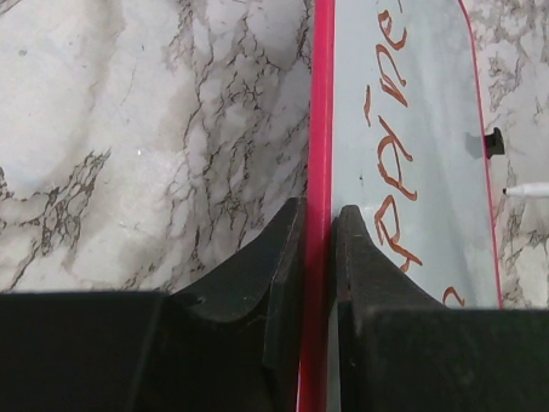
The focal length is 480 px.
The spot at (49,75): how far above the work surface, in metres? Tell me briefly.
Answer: The spot at (49,75) is 0.000 m above the work surface.
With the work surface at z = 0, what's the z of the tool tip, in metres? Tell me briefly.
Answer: To bring its tips level with the work surface, the hand must descend 0.177 m.
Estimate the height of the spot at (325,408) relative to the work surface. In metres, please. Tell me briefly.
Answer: Measured up from the work surface, the spot at (325,408) is at 0.198 m.
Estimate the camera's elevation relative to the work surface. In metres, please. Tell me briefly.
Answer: The lens's height over the work surface is 0.311 m.
